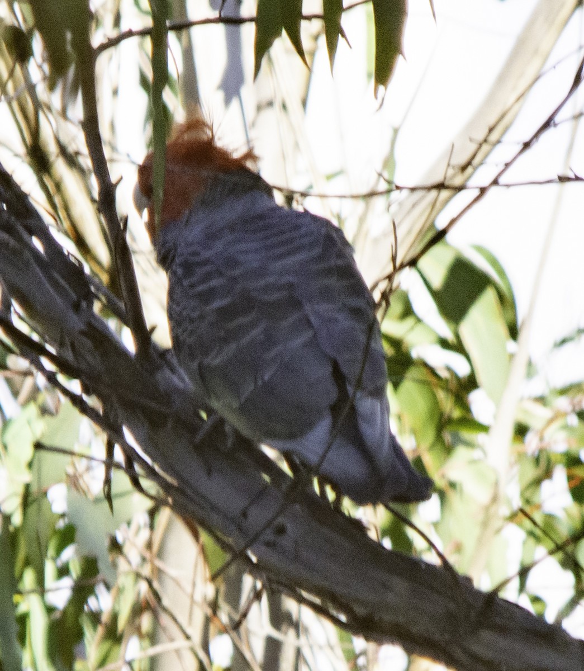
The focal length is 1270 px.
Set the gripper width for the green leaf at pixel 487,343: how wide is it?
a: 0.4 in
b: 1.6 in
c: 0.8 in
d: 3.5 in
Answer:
b
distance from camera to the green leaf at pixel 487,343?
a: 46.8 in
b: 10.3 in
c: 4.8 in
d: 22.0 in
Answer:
a
